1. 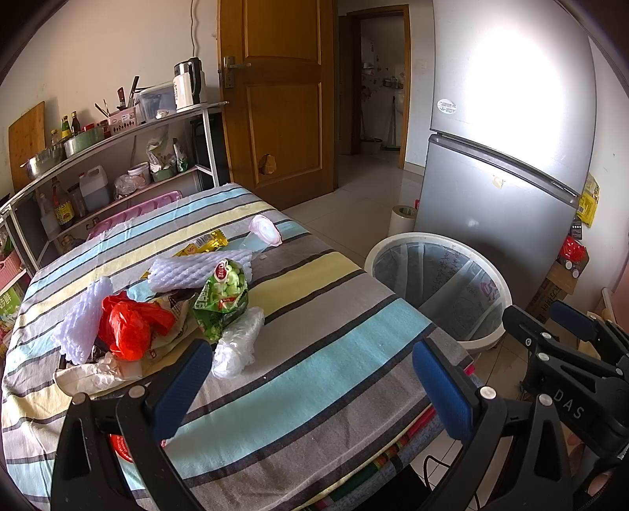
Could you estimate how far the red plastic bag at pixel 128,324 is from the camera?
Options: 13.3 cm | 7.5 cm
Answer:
13.3 cm
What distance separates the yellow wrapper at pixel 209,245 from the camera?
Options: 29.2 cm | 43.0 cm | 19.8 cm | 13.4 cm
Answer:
29.2 cm
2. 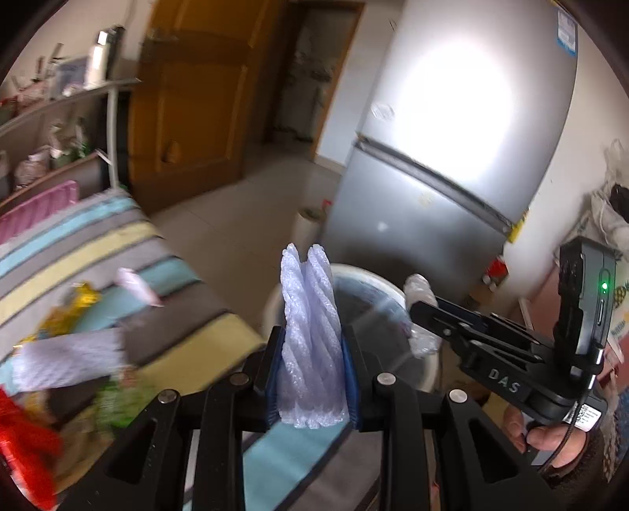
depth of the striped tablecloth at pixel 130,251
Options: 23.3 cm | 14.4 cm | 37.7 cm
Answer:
23.3 cm
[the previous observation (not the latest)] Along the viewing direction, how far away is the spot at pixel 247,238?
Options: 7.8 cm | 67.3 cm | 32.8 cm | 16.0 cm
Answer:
32.8 cm
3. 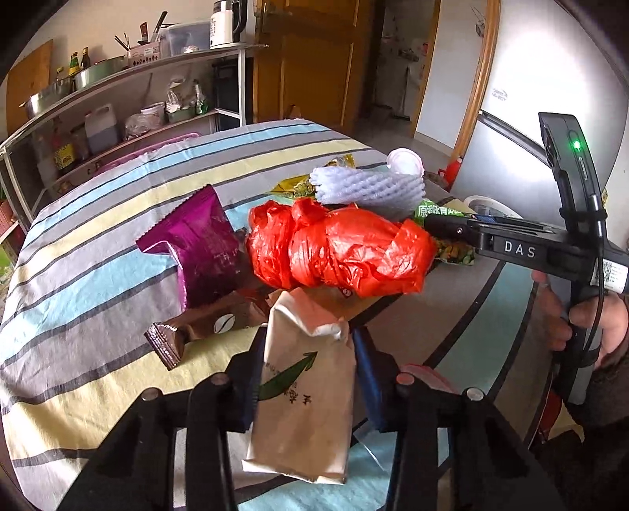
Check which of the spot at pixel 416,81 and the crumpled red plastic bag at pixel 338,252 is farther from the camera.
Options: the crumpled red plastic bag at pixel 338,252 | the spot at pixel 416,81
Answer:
the spot at pixel 416,81
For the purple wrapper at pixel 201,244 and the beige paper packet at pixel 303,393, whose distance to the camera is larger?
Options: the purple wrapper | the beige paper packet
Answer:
the purple wrapper
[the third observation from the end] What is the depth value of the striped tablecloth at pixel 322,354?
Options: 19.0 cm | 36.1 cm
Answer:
19.0 cm
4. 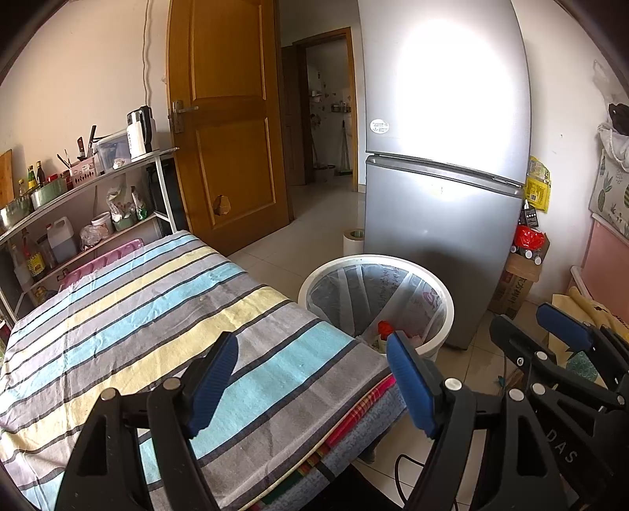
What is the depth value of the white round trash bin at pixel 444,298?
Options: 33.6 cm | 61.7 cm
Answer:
33.6 cm
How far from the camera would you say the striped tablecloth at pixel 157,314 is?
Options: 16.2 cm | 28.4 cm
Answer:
28.4 cm
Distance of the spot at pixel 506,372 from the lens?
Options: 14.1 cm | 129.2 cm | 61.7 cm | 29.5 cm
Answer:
61.7 cm
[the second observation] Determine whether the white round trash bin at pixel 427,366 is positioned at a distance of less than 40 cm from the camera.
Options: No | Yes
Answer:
Yes
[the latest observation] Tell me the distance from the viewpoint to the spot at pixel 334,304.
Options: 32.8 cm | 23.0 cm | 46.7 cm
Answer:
46.7 cm
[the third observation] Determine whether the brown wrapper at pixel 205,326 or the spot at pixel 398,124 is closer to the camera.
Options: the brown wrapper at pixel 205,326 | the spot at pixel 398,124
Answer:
the brown wrapper at pixel 205,326
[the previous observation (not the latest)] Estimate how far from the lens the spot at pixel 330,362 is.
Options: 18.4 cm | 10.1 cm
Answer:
10.1 cm
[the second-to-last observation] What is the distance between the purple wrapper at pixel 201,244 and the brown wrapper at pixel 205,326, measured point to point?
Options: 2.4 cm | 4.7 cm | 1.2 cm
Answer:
4.7 cm
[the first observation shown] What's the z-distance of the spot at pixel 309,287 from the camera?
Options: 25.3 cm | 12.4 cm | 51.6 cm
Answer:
25.3 cm
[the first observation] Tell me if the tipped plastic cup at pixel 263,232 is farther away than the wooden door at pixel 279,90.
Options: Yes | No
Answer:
No
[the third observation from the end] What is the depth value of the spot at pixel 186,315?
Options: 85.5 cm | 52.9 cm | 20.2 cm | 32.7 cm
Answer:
20.2 cm
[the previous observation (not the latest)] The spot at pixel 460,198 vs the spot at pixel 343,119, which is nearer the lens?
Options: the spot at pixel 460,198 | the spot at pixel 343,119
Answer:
the spot at pixel 460,198
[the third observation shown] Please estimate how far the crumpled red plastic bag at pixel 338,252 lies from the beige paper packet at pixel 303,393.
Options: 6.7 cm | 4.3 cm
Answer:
6.7 cm
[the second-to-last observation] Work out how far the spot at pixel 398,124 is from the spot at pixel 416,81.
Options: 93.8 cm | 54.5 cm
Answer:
93.8 cm
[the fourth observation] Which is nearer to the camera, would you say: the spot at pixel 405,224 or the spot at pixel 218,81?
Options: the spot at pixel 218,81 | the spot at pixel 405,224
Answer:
the spot at pixel 405,224
